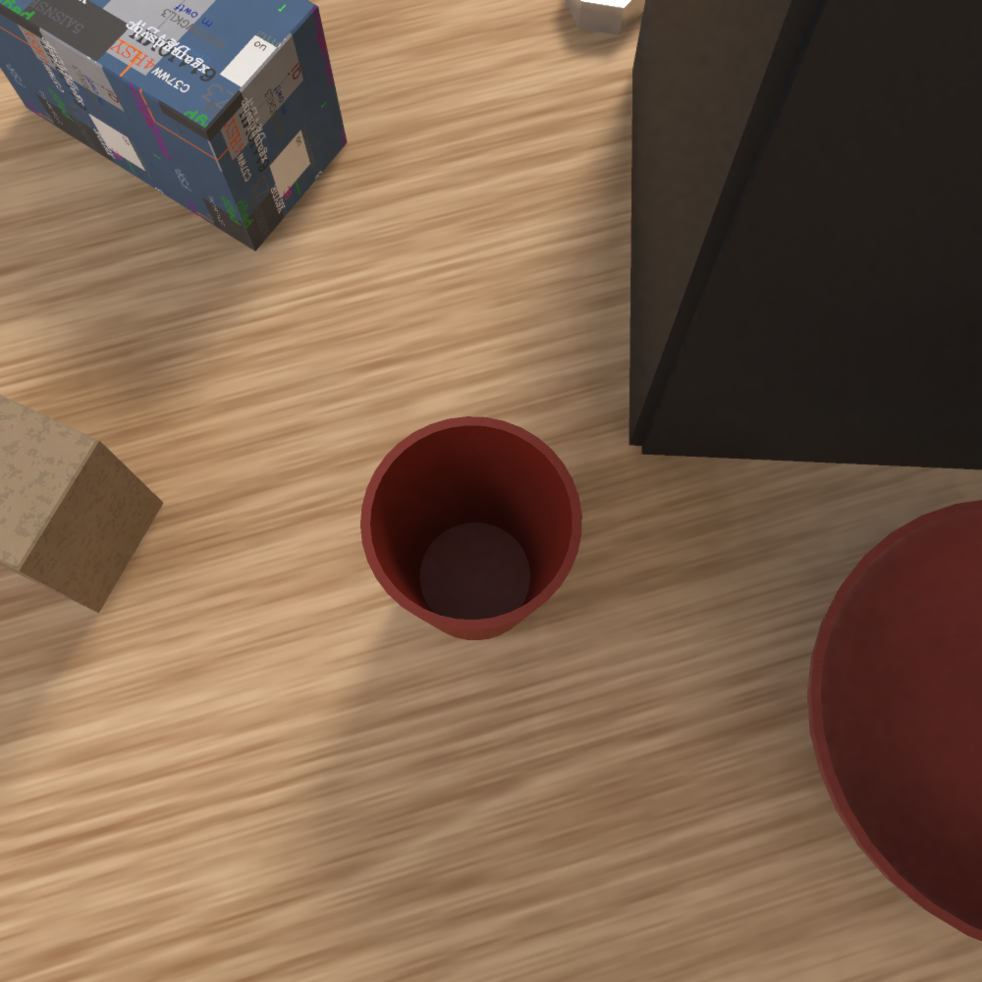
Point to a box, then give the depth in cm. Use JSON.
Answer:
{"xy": [187, 96], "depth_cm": 36.0}

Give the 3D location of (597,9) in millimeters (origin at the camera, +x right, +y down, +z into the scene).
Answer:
(46, -209, 453)

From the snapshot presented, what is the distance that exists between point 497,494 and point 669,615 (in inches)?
3.16

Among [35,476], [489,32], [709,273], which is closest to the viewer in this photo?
[709,273]

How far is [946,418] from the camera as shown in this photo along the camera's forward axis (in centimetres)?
35.7

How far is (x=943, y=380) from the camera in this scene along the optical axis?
327 millimetres

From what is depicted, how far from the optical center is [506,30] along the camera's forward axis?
466 millimetres

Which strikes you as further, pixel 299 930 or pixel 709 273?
pixel 299 930

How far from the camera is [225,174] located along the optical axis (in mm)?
381

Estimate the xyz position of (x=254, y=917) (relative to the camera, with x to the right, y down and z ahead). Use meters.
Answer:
(-0.080, 0.145, 0.355)

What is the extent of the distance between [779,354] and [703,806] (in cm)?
16.1

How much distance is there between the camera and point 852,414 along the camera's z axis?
0.357 m

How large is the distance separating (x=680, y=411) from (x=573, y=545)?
78mm

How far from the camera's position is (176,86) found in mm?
361

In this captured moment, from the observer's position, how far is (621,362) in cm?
41.7

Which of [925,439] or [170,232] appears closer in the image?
[925,439]

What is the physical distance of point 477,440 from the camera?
13.11 inches

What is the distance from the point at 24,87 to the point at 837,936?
1.481ft
